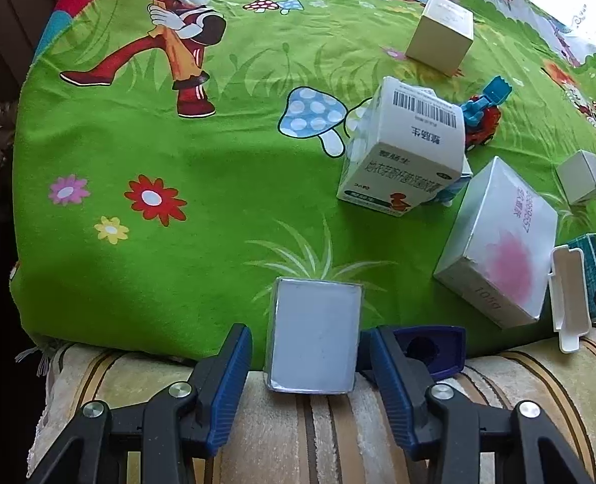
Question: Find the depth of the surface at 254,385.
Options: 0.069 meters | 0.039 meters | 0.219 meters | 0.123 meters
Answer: 0.123 meters

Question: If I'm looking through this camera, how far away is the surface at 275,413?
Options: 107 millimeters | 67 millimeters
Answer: 107 millimeters

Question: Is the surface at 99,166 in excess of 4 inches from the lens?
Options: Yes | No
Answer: Yes

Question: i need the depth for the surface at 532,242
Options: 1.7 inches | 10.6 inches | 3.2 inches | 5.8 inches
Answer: 5.8 inches

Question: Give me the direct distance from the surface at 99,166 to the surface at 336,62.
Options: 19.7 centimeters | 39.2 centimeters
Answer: 19.7 centimeters

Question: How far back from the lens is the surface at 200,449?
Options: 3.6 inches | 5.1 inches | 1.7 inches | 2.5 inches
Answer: 2.5 inches

